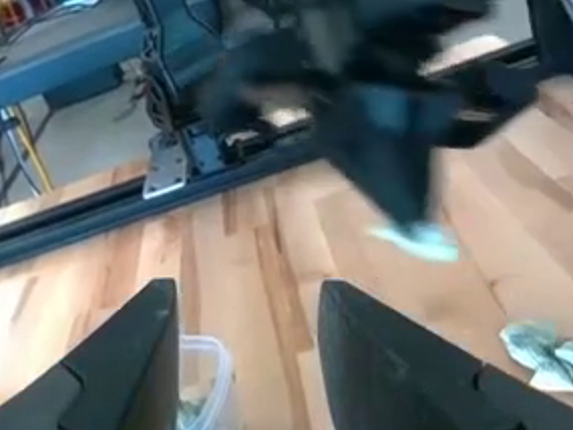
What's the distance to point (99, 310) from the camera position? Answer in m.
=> About 0.557 m.
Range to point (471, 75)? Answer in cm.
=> Point (471, 75) sits about 38.5 cm away.
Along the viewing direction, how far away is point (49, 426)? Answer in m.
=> 0.058 m from the camera.
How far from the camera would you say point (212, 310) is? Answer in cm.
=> The depth is 51.1 cm.
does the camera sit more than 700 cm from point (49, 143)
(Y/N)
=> N
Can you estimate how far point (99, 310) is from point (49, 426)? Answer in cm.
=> My estimate is 52.3 cm.
